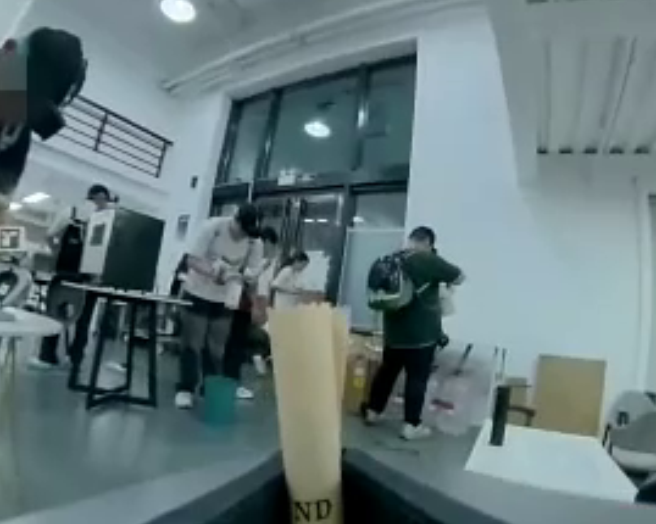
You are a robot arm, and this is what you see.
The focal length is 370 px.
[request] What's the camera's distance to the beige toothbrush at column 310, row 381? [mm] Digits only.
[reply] 82
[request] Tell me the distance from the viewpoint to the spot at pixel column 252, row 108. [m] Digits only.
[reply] 5.85
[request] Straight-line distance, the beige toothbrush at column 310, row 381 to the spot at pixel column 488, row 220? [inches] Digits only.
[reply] 148
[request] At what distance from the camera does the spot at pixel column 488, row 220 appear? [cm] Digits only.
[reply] 346
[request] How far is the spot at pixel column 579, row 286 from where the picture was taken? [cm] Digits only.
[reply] 298
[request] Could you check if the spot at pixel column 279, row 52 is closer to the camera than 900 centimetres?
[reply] yep
